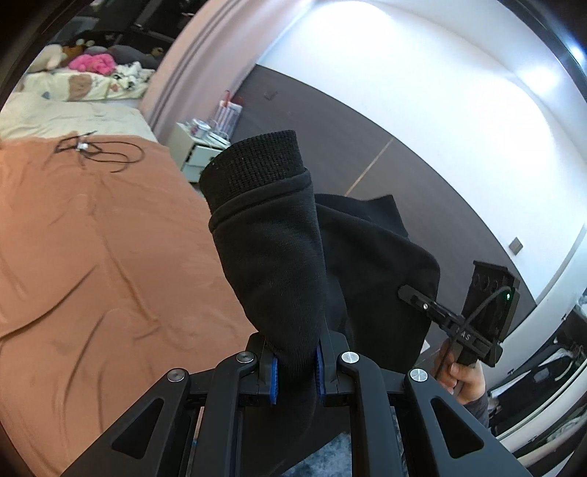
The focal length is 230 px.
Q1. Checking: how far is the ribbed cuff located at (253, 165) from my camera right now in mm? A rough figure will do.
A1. 77 millimeters

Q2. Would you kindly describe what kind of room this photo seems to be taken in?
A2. It appears to be a bedroom, with a large bed beside a grey and white wall.

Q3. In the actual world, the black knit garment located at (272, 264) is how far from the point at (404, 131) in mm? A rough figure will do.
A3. 1325 millimeters

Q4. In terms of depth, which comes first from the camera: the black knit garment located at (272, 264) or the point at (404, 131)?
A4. The black knit garment located at (272, 264)

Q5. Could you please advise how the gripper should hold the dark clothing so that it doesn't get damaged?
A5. Grip the fabric gently, without yanking.

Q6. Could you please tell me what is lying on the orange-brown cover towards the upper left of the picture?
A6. A loosely coiled black cable

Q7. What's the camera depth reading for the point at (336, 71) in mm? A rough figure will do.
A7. 1122 millimeters

